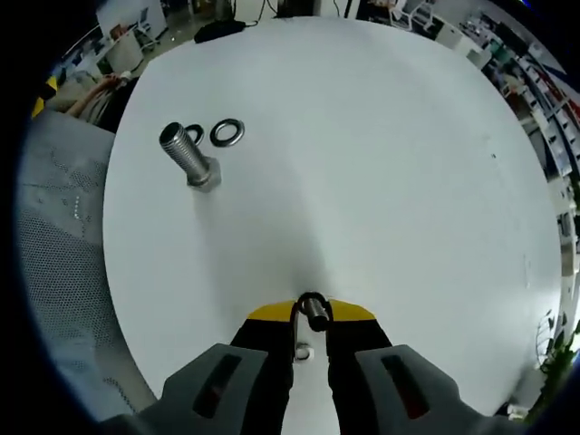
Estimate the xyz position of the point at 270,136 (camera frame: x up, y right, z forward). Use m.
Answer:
(0.077, -0.032, 0.169)

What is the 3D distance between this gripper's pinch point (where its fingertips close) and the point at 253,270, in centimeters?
5.3

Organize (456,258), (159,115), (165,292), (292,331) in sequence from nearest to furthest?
(292,331) → (165,292) → (456,258) → (159,115)

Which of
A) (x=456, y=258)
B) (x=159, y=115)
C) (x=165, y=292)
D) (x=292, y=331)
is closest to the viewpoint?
(x=292, y=331)

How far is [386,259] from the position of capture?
0.15m

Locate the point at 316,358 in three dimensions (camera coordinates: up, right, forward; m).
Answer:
(-0.114, 0.010, 0.124)

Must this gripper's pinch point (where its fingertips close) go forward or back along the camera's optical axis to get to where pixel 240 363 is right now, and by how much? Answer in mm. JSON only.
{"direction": "back", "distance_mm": 80}

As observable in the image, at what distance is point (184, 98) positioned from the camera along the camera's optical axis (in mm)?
181

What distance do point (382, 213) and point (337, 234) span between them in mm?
46

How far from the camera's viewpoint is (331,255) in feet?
0.48

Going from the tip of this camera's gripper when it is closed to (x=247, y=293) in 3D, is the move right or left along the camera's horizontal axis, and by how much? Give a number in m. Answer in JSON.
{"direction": "left", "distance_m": 0.054}

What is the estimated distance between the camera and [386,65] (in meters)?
0.23

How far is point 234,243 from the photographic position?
143mm

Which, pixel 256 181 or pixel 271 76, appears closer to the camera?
pixel 256 181

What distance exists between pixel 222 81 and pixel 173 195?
16.6cm

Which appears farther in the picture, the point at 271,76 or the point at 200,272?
the point at 271,76

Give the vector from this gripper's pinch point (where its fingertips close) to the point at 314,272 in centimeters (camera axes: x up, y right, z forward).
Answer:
(1.4, -0.3, 1.4)

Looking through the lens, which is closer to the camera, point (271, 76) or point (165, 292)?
point (165, 292)

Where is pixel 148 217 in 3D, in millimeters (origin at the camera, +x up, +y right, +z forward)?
(-1, -152, 141)

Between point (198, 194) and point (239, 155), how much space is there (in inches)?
2.03

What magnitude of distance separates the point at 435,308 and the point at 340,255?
0.380 feet

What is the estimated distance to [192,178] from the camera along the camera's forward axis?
0.14 meters

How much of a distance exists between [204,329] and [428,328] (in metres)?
0.20

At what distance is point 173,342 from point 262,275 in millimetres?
114

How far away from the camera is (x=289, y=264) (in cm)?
14.2

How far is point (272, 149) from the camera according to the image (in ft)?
0.54

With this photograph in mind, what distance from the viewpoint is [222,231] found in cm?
14.4
